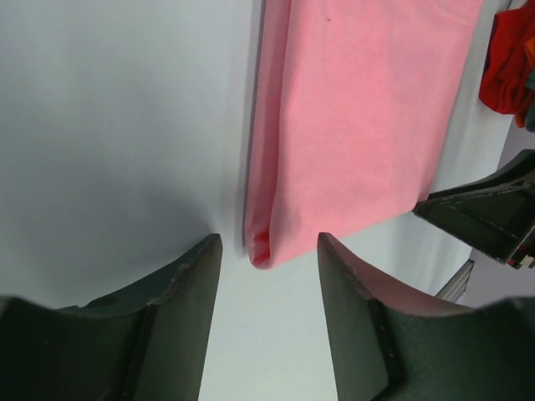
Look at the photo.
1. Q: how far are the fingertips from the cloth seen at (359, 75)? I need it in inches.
roughly 4.0 inches
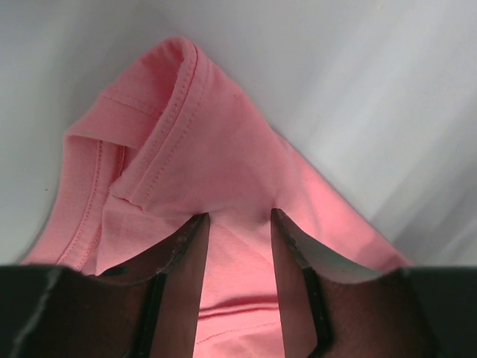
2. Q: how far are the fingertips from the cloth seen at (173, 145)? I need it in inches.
roughly 2.0 inches
